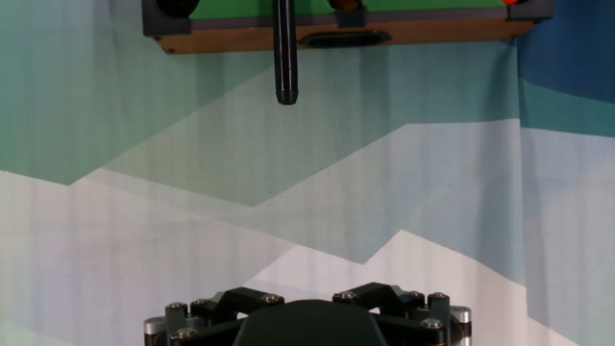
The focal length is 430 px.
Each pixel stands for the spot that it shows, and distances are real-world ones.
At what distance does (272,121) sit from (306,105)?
0.126 feet

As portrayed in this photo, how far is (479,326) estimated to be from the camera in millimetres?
449

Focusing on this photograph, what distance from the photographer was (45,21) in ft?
1.442

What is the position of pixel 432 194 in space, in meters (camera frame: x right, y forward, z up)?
(0.125, 0.448, -0.016)

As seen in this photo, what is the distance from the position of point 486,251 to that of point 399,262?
0.091m

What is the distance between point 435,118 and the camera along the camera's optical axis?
447 millimetres

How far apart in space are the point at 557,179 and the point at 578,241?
69 millimetres

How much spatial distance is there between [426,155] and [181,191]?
0.835ft

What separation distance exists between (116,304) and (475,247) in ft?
1.222

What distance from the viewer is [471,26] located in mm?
393

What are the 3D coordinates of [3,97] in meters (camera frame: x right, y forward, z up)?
(-0.313, 0.440, 0.083)

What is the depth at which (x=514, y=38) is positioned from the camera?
443 millimetres

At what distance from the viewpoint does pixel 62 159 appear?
1.451 feet

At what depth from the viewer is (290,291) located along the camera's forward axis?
17.68 inches

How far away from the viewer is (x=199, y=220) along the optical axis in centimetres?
44.5

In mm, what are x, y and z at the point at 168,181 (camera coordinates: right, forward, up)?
(-146, 444, -2)

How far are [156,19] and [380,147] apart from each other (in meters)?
0.239

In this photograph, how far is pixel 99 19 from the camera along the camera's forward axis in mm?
440
